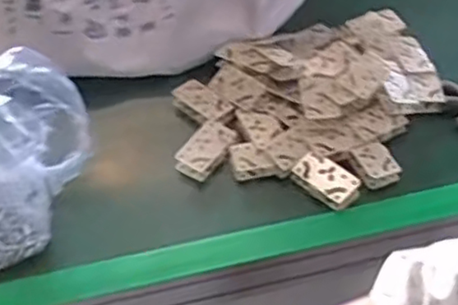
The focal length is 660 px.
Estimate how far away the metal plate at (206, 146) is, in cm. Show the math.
Opposite edges: (227, 126), (184, 176)
Real span ≈ 8.3 cm
Span in the image = sqrt((227 - 184)^2 + (176 - 126)^2) = 66 px
Depth = focal length * real span / span in the image = 660 * 8.3 / 66 = 83.0 cm
